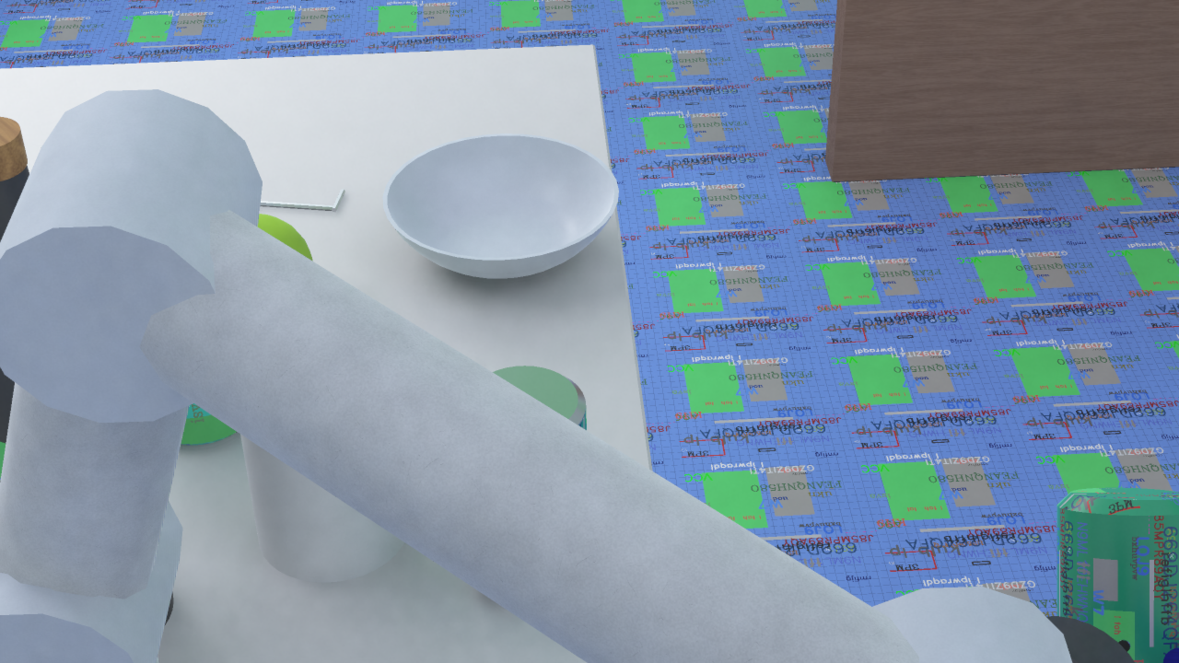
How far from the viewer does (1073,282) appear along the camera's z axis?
8.865 feet

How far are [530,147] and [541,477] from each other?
73.7 centimetres

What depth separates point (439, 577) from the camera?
3.289 ft

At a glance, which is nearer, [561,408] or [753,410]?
[561,408]

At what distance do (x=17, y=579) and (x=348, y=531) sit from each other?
27.3cm

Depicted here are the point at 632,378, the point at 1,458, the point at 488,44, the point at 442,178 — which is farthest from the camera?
the point at 488,44

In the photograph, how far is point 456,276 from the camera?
1.237m

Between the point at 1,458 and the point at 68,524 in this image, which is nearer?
the point at 68,524

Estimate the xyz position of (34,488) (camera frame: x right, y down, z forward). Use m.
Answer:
(-0.215, 0.061, 0.699)

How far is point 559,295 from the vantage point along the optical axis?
1.218m

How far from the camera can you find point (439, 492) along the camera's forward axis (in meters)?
0.595

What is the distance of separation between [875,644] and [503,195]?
77.7 centimetres

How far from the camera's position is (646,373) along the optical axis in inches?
99.93

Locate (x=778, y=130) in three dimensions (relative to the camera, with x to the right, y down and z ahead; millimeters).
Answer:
(323, -343, 3073)

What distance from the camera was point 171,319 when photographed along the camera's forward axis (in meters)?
0.626

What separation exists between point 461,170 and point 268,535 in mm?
390

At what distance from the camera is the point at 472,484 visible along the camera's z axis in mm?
591
